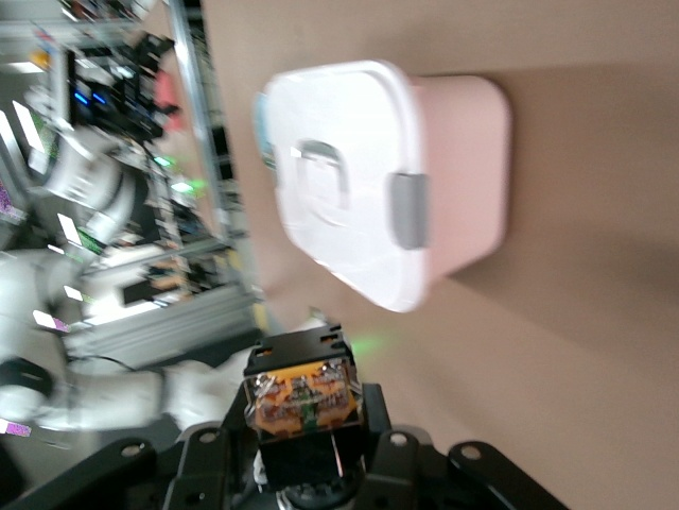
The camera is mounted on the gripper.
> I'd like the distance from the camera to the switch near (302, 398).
About 5.2 in
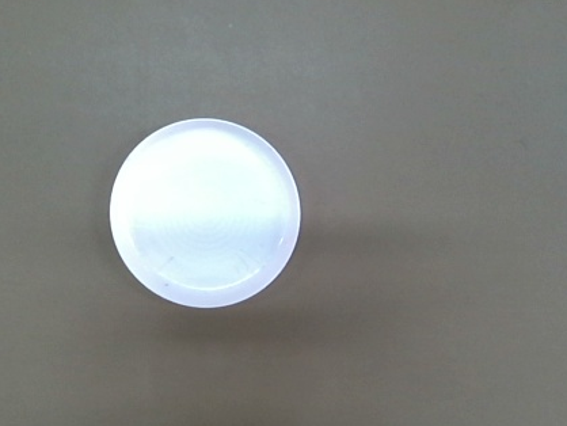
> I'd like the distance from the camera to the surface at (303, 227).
About 20.8 in
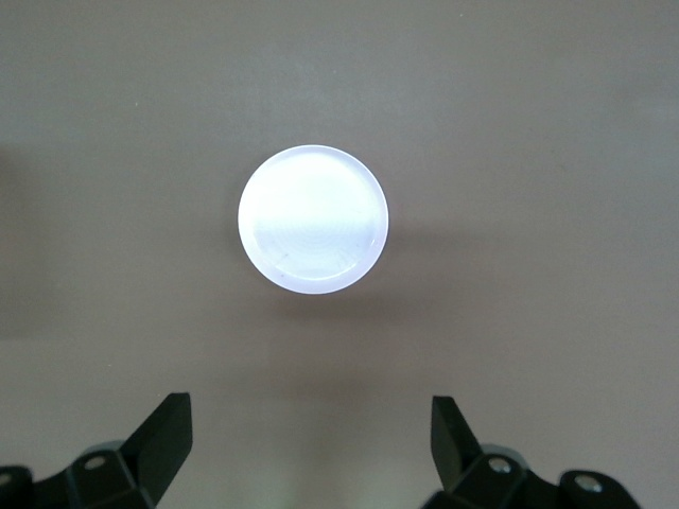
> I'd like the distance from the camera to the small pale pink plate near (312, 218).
About 20.1 in
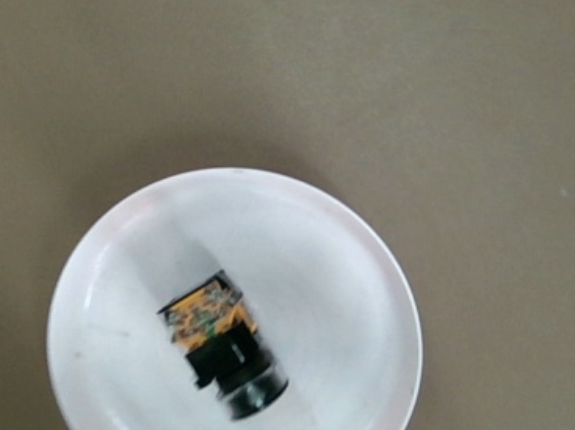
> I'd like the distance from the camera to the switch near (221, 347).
About 10.7 in
